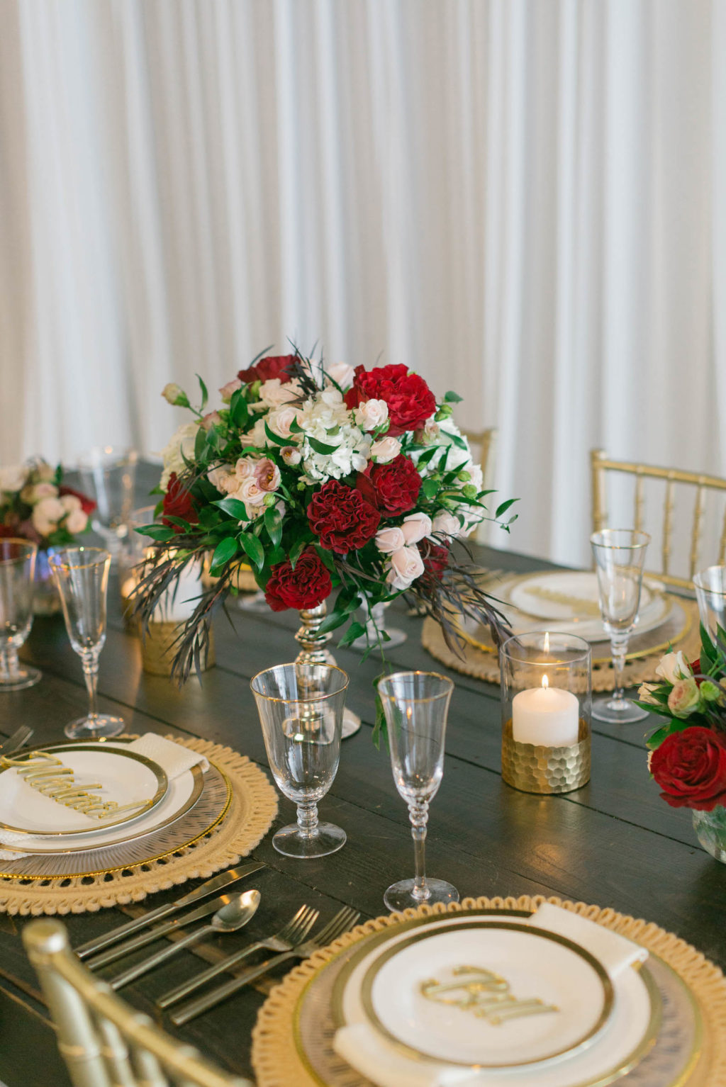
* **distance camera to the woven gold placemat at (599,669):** 196 cm
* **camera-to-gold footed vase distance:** 185 cm
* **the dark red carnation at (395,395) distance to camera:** 168 cm
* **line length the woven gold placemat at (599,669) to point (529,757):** 31 cm
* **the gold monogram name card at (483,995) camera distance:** 133 cm
